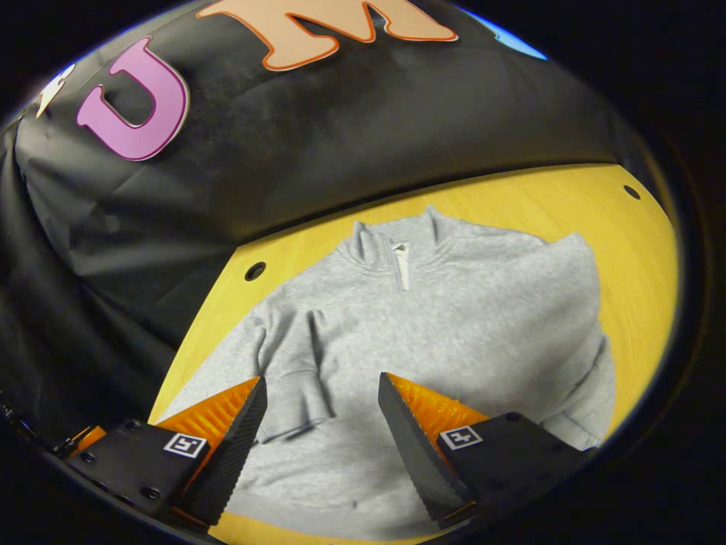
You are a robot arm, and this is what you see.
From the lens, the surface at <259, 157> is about 36.9 centimetres away.
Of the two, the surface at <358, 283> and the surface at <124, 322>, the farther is the surface at <124, 322>.
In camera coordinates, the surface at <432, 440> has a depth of 7.2 centimetres.
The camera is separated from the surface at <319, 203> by 48.2 centimetres.
